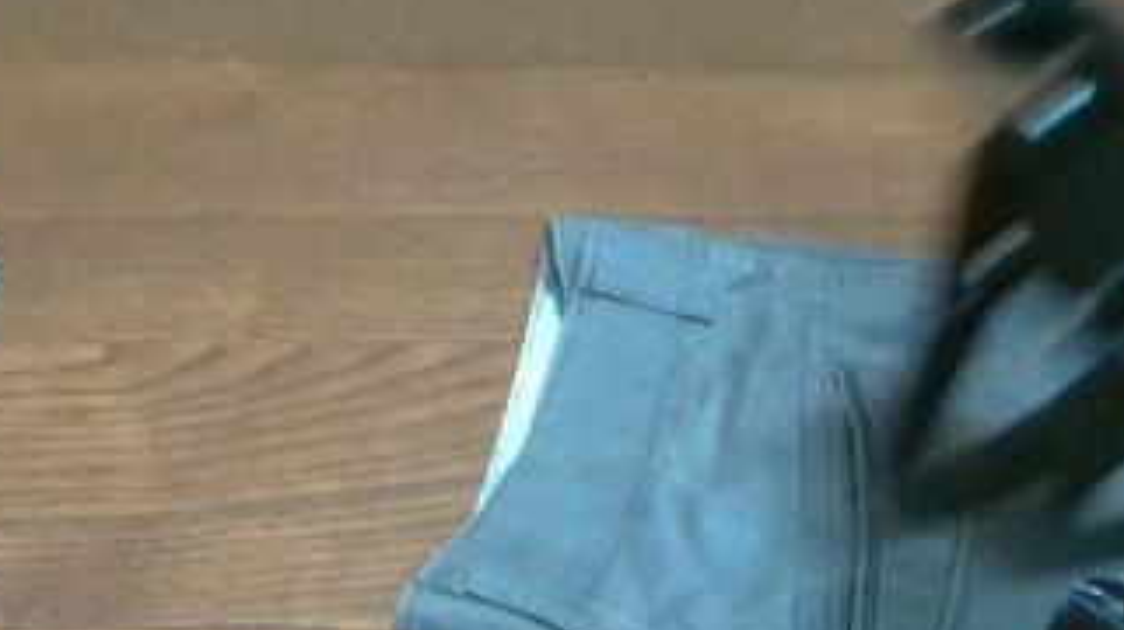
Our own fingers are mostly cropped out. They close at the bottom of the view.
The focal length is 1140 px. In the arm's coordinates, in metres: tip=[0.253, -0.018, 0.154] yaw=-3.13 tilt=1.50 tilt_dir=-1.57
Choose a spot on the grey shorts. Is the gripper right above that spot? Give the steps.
Grey shorts: at (684, 586)
Where the gripper would land: below the image
Offset right in the image ≈ 0.058 m
Offset up in the image ≈ 0.146 m
Image right, in the arm's axes = (cos(yaw), sin(yaw)) = (cos(-3.13), sin(-3.13)) = (-1.000, -0.012)
Image up, in the arm's axes = (-sin(yaw), cos(yaw)) = (0.012, -1.000)
Move = offset right × image right + offset up × image up = 0.058 × (-1.000, -0.012) + 0.146 × (0.012, -1.000) = (-0.056, -0.147) m
Goal = tip + move = (0.253, -0.018) + (-0.056, -0.147) = (0.197, -0.165) m
Length of the move = √((-0.056)² + (-0.147)²) = 0.157 m
Lined up (within 0.02 m)? 0.157 ≥ 0.02, so no
